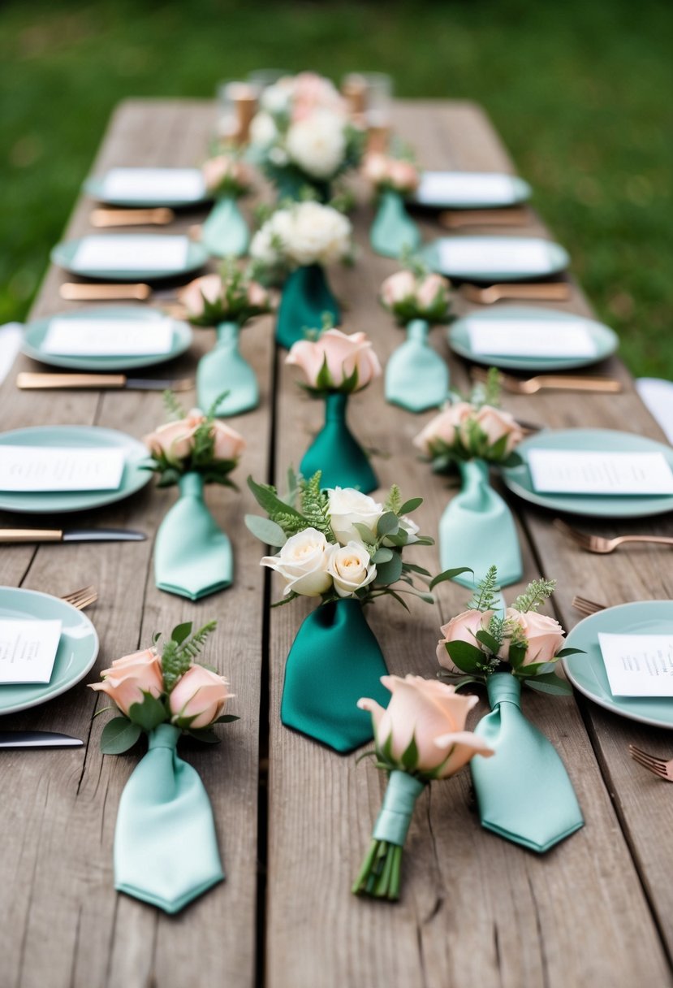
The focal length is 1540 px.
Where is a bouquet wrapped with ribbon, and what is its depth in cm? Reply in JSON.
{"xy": [161, 776], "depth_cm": 139.1}
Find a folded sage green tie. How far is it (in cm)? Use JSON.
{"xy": [166, 829], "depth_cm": 136.4}
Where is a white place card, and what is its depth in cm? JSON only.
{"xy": [530, 338], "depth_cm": 213.9}
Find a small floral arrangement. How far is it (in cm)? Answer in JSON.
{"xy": [412, 764], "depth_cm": 134.6}
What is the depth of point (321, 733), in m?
1.464
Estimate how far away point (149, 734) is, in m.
1.423
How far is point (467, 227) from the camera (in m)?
2.579
